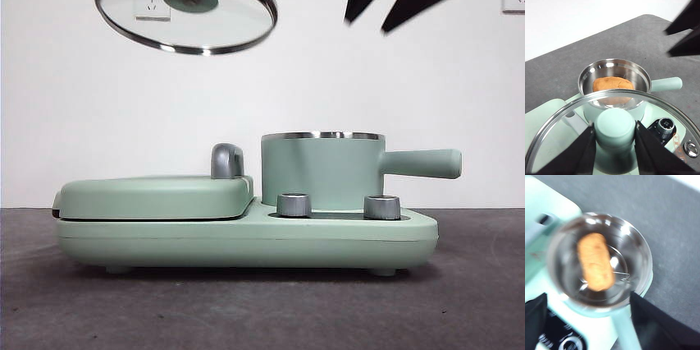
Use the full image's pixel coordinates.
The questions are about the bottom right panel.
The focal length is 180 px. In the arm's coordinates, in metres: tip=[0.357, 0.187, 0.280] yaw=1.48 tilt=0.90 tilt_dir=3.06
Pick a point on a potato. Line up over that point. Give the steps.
Potato: at (595, 262)
Going straight down, the gripper lands at: (588, 333)
Gap right in the image: about 0.010 m
Gap up in the image: about 0.082 m
Image right, in the arm's axes = (cos(yaw), sin(yaw)) = (cos(1.48), sin(1.48)) = (0.091, 0.996)
Image up, in the arm's axes = (-sin(yaw), cos(yaw)) = (-0.996, 0.091)
Move = gap right * image right + gap up * image up = 0.010 * (0.091, 0.996) + 0.082 * (-0.996, 0.091) = (-0.081, 0.017) m
Target = tip + move = (0.357, 0.187) + (-0.081, 0.017) = (0.276, 0.204) m
Length of the move = sqrt((-0.081)^2 + 0.017^2) = 0.083 m
Lined up before moving (within 0.02 m)? 0.083 >= 0.02, so no
